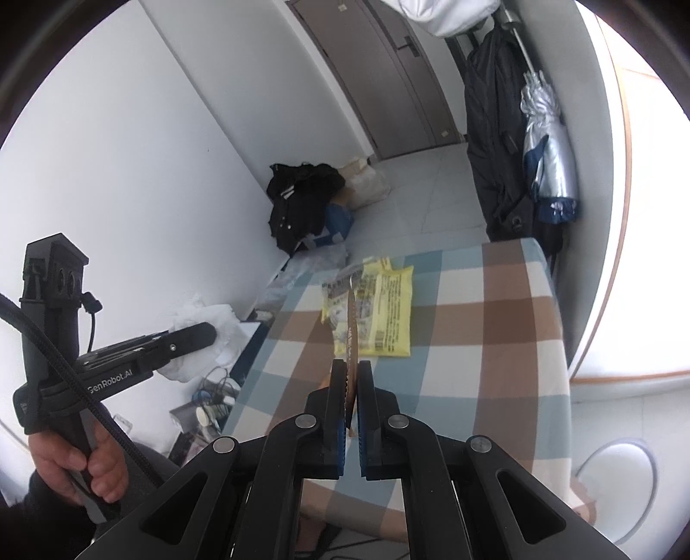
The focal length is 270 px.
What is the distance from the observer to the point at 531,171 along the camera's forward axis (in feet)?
0.91

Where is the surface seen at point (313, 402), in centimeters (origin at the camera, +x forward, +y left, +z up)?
(9.5, 1.4, -4.0)

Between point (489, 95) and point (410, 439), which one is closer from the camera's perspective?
point (410, 439)

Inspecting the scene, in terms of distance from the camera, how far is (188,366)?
0.17 metres

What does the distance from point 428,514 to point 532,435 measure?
21.2 cm

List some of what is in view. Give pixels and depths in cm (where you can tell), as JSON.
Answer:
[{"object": "table", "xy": [496, 345], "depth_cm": 25.9}, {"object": "flat brown packet", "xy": [352, 336]}, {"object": "round white stool", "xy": [617, 474]}]

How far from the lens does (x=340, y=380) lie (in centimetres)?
10.4

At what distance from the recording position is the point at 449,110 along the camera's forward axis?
176.1cm

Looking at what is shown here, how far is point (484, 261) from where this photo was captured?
346 millimetres

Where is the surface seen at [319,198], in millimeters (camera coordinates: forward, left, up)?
(1272, 162, 506)

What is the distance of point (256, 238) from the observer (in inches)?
51.79

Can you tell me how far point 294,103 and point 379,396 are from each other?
208.7 centimetres

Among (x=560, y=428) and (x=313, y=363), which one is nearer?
(x=560, y=428)

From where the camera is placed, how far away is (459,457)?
0.216 feet

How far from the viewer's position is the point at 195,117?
0.92 m

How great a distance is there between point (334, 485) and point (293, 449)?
0.23 m

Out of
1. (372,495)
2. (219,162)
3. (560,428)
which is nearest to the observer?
(560,428)

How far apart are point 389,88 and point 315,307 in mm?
2325
